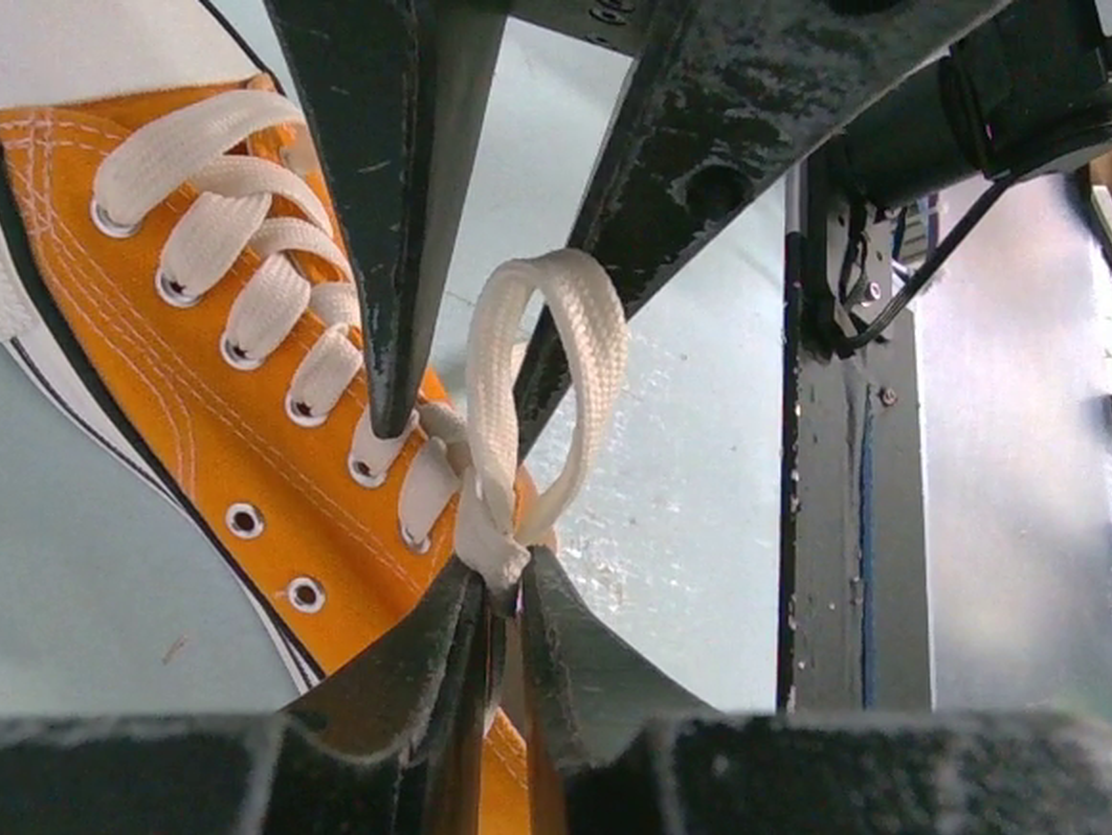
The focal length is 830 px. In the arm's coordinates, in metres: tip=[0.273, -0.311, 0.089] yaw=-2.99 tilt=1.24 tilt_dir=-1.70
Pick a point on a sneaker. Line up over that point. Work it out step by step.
Sneaker: at (113, 161)
Going straight down, the gripper lands at: (403, 577)
Error right in the image ≈ -0.066 m
Error up in the image ≈ 0.071 m
Image right, in the arm's axes = (cos(yaw), sin(yaw)) = (cos(-2.99), sin(-2.99)) = (-0.989, -0.151)
Image up, in the arm's axes = (-sin(yaw), cos(yaw)) = (0.151, -0.989)
Move = error right × image right + error up × image up = -0.066 × (-0.989, -0.151) + 0.071 × (0.151, -0.989) = (0.076, -0.060) m
Goal = tip + move = (0.273, -0.311) + (0.076, -0.060) = (0.349, -0.371) m
Length of the move = √(0.076² + (-0.060)²) = 0.097 m
Lined up before the move (within 0.02 m)? 0.097 ≥ 0.02, so no
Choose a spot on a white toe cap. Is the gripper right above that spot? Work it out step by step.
White toe cap: at (67, 48)
Going straight down, the gripper lands at: (403, 577)
Error right in the image ≈ -0.075 m
Error up in the image ≈ 0.095 m
Image right, in the arm's axes = (cos(yaw), sin(yaw)) = (cos(-2.99), sin(-2.99)) = (-0.989, -0.151)
Image up, in the arm's axes = (-sin(yaw), cos(yaw)) = (0.151, -0.989)
Move = error right × image right + error up × image up = -0.075 × (-0.989, -0.151) + 0.095 × (0.151, -0.989) = (0.089, -0.083) m
Goal = tip + move = (0.273, -0.311) + (0.089, -0.083) = (0.362, -0.394) m
Length of the move = √(0.089² + (-0.083)²) = 0.122 m
Lined up (within 0.02 m)? 0.122 ≥ 0.02, so no
